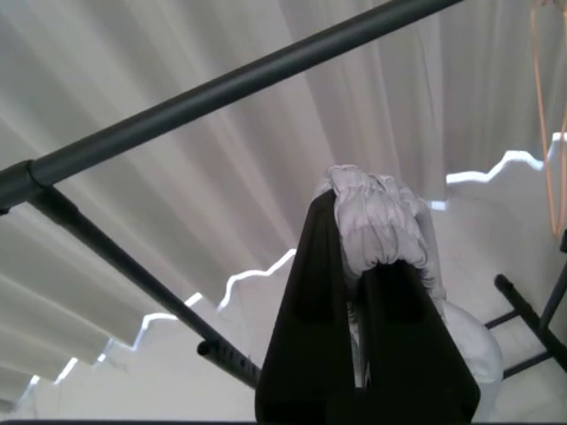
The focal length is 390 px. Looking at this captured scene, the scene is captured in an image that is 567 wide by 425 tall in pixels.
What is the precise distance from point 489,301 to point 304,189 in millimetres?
724

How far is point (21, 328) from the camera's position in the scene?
1.366m

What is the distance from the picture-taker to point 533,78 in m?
1.232

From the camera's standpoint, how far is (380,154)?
1.282 m

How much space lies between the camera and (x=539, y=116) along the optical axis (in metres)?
1.336

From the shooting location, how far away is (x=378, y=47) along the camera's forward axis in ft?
3.318

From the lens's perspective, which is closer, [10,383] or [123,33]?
[123,33]

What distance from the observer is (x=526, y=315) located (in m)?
1.126

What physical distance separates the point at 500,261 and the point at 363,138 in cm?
64.9

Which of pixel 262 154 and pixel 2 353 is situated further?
pixel 2 353

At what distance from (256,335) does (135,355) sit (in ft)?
1.673

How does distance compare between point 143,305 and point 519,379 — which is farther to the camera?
point 143,305

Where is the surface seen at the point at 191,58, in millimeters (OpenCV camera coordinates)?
(-213, -364, 916)

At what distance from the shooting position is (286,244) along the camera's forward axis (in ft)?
4.907

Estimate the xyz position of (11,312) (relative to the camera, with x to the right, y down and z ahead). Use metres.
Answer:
(-0.894, 0.330, 1.313)

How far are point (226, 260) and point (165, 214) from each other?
0.344m

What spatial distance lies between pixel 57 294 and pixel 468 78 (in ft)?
5.003

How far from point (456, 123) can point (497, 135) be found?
227 millimetres

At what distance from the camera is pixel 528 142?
144.2 centimetres

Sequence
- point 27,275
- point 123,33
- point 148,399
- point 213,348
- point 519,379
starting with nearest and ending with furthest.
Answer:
1. point 213,348
2. point 123,33
3. point 519,379
4. point 27,275
5. point 148,399

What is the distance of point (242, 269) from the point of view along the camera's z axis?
1552mm

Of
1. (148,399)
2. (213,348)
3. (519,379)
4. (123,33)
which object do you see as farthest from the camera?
(148,399)

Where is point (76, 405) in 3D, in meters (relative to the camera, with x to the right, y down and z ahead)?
(-0.786, 0.738, 1.499)
